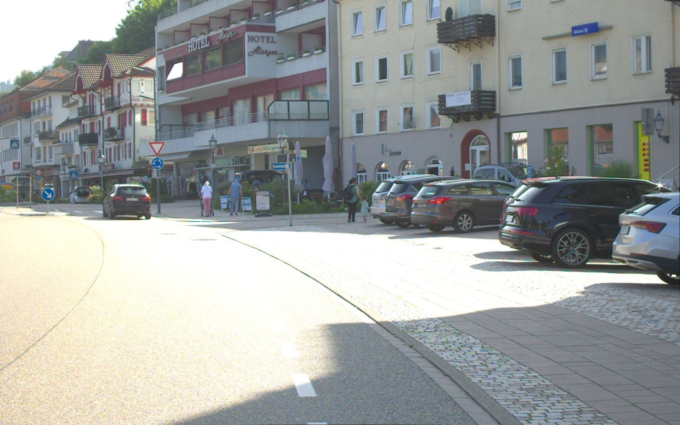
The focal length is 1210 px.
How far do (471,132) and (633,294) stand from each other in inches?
1753

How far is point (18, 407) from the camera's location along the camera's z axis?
8621 millimetres

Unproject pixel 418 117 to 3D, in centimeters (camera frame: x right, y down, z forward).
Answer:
(431, -478, 6439)

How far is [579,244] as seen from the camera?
2229 cm

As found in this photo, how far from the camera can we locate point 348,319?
1455 centimetres

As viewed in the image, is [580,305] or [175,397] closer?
[175,397]

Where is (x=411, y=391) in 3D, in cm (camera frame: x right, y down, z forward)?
(56, 141, 935)

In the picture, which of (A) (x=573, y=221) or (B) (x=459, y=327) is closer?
(B) (x=459, y=327)

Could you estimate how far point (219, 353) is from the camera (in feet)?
37.5

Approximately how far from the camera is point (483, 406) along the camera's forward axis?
28.5ft

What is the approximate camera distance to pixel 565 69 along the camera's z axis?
5535cm

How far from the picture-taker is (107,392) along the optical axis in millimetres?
9257

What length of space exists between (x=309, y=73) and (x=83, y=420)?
68.9m

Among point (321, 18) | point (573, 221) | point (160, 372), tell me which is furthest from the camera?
point (321, 18)

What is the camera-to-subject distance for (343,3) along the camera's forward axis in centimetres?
7262

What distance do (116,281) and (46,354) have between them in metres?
8.72

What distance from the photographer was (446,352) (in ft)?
37.7

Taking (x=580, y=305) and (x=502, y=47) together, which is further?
(x=502, y=47)

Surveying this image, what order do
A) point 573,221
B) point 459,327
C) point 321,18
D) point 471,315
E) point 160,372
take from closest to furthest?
point 160,372 < point 459,327 < point 471,315 < point 573,221 < point 321,18

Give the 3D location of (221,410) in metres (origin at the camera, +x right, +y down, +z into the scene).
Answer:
(-0.82, 1.42, 8.55)

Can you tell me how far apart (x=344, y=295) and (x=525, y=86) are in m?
41.5

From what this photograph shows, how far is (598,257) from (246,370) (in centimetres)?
1314

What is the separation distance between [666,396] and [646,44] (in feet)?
145
